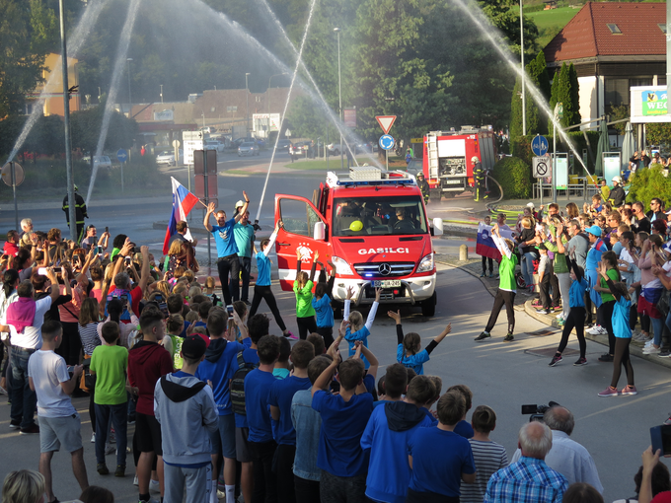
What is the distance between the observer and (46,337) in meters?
6.93

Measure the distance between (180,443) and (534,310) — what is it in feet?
33.5

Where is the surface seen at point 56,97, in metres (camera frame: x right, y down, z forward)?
(-24.71, -13.69, 67.75)

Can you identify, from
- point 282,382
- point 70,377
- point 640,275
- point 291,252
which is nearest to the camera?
point 282,382

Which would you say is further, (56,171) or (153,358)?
(56,171)

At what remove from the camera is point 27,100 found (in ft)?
181

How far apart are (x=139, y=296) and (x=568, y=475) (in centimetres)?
652

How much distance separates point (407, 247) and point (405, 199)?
1197 mm

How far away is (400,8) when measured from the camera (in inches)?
2131

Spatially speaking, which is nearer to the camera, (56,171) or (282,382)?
(282,382)

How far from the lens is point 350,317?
26.9ft

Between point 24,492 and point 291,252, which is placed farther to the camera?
point 291,252

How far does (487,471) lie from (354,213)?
33.0 ft

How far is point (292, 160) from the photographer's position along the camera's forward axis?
7625cm

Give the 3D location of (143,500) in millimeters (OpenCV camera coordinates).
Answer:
(-1698, 2204, 6762)

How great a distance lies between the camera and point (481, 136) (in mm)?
36625

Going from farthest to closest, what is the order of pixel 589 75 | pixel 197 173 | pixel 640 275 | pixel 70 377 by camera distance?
pixel 589 75 → pixel 197 173 → pixel 640 275 → pixel 70 377

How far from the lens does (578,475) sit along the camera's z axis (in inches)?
199

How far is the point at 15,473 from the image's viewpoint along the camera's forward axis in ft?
13.0

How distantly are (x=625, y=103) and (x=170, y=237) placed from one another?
44.2 meters

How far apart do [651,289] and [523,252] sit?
522 cm

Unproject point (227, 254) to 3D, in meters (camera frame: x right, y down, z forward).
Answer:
(-2.15, 0.07, 15.20)

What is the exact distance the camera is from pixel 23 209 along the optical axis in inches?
1642
